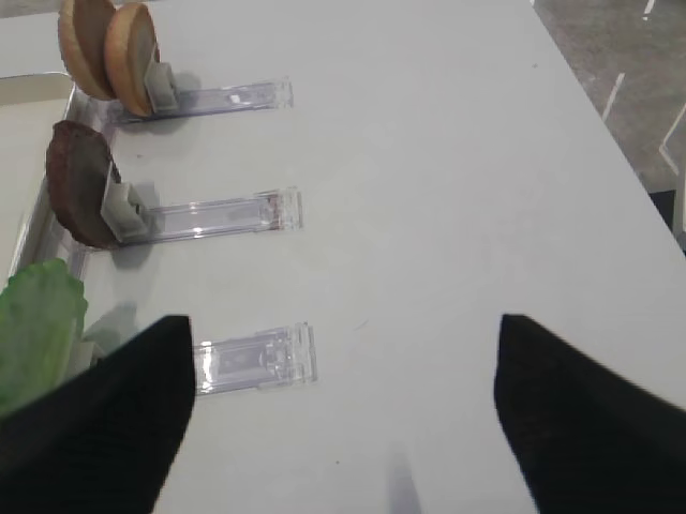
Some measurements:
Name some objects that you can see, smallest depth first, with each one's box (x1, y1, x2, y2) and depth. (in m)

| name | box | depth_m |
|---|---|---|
| green lettuce leaf | [0, 259, 88, 417] | 0.291 |
| clear plastic rail | [194, 323, 317, 395] | 0.345 |
| brown burger patty | [46, 120, 121, 248] | 0.348 |
| tan burger bun | [58, 0, 116, 100] | 0.417 |
| clear plastic rail | [121, 187, 302, 246] | 0.423 |
| tan burger bun | [104, 3, 156, 117] | 0.429 |
| clear plastic rail | [107, 77, 294, 124] | 0.510 |
| white tray | [0, 73, 73, 283] | 0.517 |

